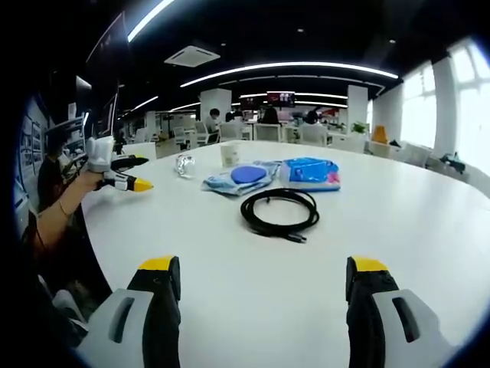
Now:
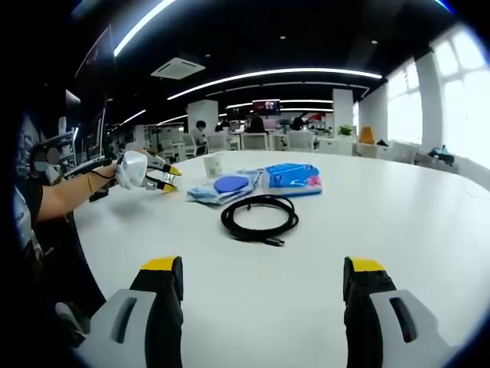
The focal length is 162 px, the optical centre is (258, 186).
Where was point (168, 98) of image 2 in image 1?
[180, 85]
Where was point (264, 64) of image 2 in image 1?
[280, 56]
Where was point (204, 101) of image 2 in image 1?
[217, 90]
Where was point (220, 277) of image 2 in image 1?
[242, 273]
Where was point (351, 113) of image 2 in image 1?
[365, 111]
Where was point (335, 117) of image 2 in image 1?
[349, 114]
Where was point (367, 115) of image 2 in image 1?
[381, 114]
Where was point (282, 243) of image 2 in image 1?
[304, 240]
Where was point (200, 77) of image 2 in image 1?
[215, 66]
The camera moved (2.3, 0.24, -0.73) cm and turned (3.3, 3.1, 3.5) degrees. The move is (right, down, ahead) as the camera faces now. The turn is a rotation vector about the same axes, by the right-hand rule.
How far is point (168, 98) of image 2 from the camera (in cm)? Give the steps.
Match in image 1: (180, 85)
Lens distortion: too large to triangulate
Estimated depth ≈ 399.1 cm
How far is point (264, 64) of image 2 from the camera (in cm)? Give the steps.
Match in image 1: (280, 56)
Lens distortion: too large to triangulate
Estimated depth ≈ 315.4 cm
